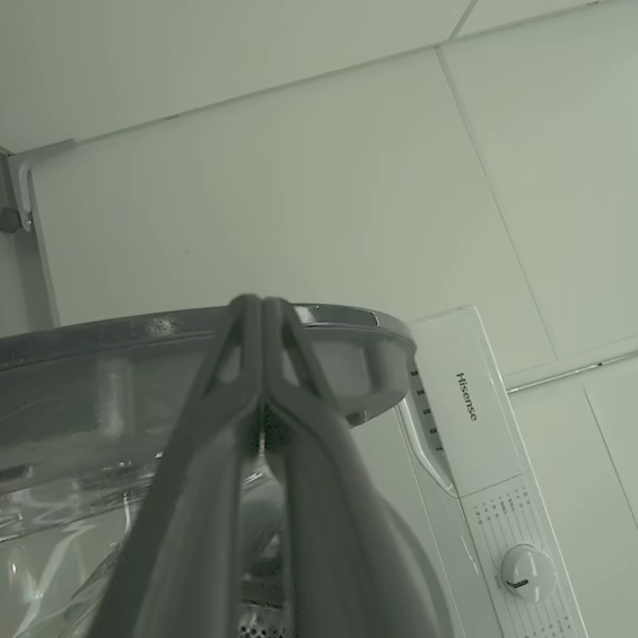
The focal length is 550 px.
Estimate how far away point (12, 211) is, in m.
1.22
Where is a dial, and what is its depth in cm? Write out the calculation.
Location: (526, 570)
Opposite edges: (499, 572), (555, 572)
Size in the image = 555 - 499 = 56 px
Real size: about 5.7 cm
Depth = focal length * real size / size in the image = 550 * 5.7 / 56 = 56.0 cm
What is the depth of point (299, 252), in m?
1.17
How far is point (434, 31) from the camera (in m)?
1.19
